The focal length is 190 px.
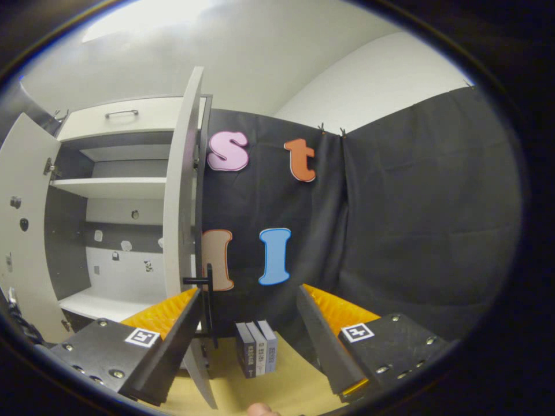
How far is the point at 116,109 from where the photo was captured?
319 mm

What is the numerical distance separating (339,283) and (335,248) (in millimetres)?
226

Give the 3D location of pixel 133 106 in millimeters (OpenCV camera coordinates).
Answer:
(-398, -347, 346)

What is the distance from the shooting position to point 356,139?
1.007 meters

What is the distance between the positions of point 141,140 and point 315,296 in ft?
1.939

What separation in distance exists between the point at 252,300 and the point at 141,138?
836 millimetres

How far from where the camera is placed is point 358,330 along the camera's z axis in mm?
70

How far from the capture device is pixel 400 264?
2.136ft

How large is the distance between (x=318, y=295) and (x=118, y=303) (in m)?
0.778

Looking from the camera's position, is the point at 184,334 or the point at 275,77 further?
the point at 275,77

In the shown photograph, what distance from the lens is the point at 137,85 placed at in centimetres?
119.1

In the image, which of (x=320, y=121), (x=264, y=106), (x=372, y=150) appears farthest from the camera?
(x=264, y=106)

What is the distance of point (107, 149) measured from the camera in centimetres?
40.8

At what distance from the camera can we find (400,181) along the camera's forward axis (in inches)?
29.05

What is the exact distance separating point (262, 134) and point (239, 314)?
3.287ft

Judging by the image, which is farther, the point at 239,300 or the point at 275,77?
the point at 275,77

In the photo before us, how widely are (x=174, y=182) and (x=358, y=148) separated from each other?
1078mm

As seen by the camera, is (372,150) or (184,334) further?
(372,150)

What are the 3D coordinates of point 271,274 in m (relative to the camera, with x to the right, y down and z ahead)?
(-0.020, 0.337, 0.794)

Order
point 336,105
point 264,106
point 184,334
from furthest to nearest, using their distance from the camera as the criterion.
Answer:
point 264,106 → point 336,105 → point 184,334

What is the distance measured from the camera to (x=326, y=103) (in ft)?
4.612

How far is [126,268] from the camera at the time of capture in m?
0.512

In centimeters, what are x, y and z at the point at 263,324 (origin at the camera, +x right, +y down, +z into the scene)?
(-3.0, 47.1, 54.9)
